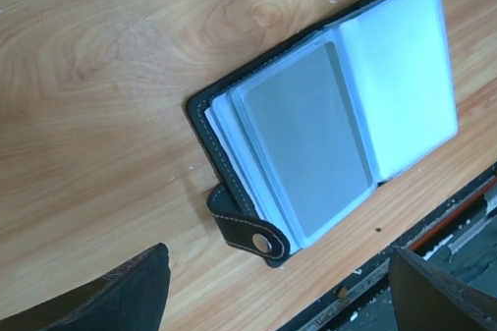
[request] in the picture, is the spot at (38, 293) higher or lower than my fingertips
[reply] In the picture, the spot at (38, 293) appears lower than the fingertips.
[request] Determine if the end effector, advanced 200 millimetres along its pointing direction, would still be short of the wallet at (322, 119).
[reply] no
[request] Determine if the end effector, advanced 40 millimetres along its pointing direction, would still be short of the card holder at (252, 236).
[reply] no
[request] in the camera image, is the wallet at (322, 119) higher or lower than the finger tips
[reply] In the camera image, the wallet at (322, 119) appears higher than the finger tips.
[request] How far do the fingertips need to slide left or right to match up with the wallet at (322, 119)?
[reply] For the wallet at (322, 119): 21 millimetres to the right.
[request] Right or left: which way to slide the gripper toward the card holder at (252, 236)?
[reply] Pretty sure it's left.
